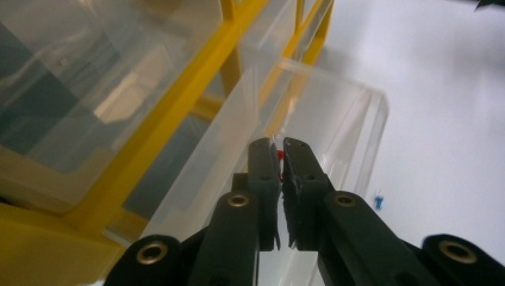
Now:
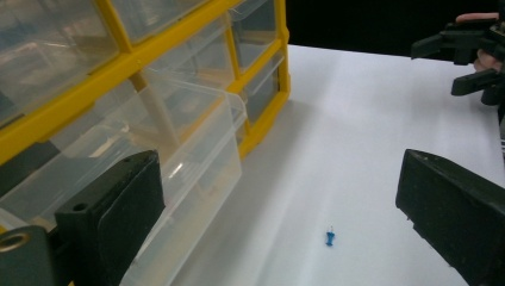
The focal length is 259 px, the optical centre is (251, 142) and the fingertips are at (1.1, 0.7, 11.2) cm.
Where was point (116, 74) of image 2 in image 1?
[220, 56]
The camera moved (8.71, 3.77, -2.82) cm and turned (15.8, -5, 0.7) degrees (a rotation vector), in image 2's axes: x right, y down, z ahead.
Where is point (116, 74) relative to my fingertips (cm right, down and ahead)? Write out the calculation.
Match in image 1: (220, 56)
Lens distortion: small
With the camera's turn undone = (220, 56) rotated by (-15.8, 5, -0.7) degrees = (243, 131)
Disparity in x = 243 - 116 = 127 px
Pixels from centre = 243 - 251 = -8 px
Depth = (focal length · move right - pixels from centre · move ahead) / disparity = (259 · 8.71 - (-8) · (-2.82)) / 127 = (2255.89 - 22.56) / 127 = 2233.33 / 127 = 17.6 cm
Right of the camera = (x - centre x) · depth / focal length = (116 - 251) · 17.6 / 259 = -9.2 cm
Down from the camera = (y - centre y) · depth / focal length = (74 - 142) · 17.6 / 259 = -4.6 cm
From the fingertips = (right, down, depth) - fingertips = (-9.2, -4.6, 17.6) - (1.1, 0.7, 11.2) = (-10.3, -5.3, 6.4) cm
Between the fingers? no
